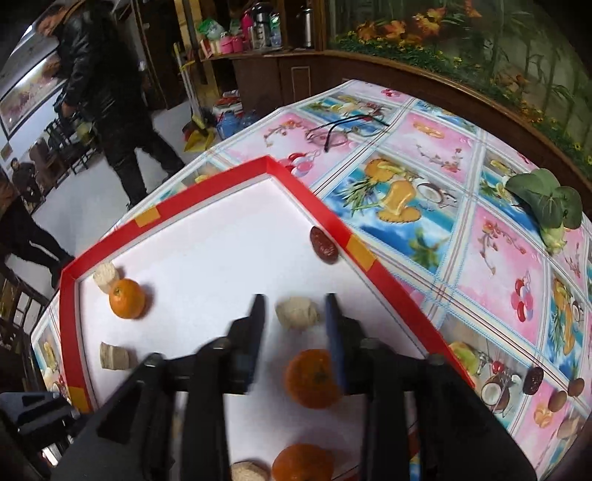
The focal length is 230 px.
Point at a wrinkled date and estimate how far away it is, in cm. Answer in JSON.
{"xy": [323, 246], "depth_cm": 16.3}
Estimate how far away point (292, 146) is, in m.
0.262
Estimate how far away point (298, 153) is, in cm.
25.6
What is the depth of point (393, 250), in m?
0.175
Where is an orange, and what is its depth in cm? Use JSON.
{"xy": [126, 296], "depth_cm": 13.0}
